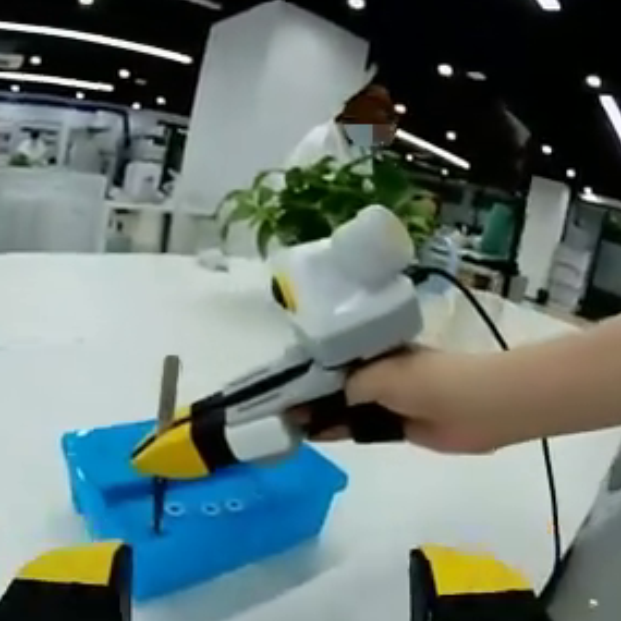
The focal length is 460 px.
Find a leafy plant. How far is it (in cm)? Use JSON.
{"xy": [290, 205], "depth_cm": 79.5}
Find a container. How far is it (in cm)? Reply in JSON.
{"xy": [242, 515], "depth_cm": 24.4}
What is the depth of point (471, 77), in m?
3.694
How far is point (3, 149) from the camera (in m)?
4.260
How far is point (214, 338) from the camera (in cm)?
68.3
